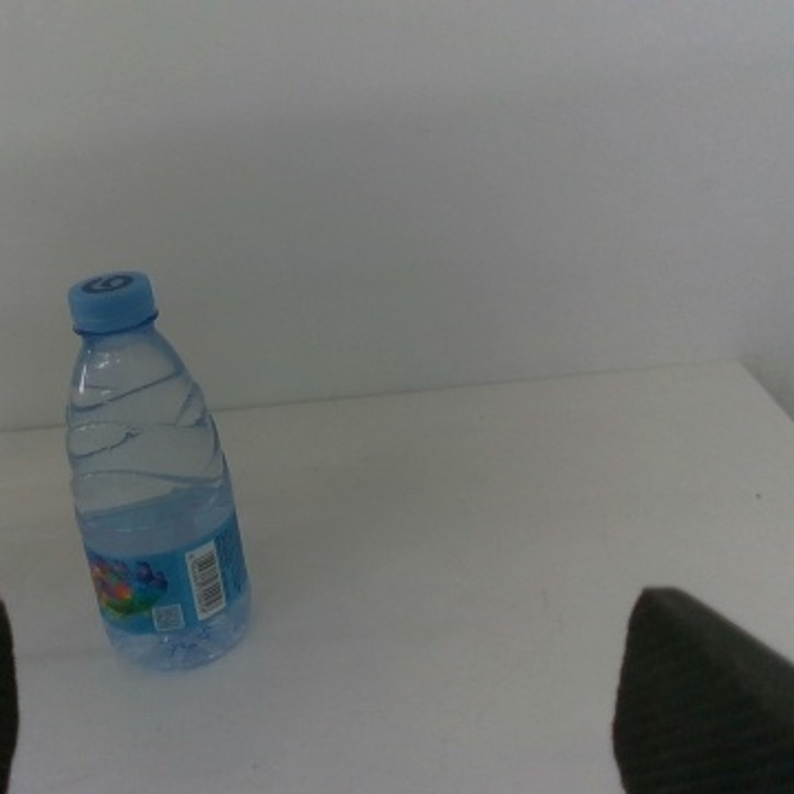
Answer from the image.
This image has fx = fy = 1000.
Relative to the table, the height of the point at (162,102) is 19 centimeters.
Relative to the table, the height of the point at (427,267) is 8 centimeters.
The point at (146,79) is 21 centimeters above the table.
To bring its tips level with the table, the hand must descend 19 centimeters.
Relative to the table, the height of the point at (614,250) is 8 centimeters.
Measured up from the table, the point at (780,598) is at 0 centimeters.
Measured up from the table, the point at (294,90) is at 19 centimeters.
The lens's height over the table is 27 centimeters.
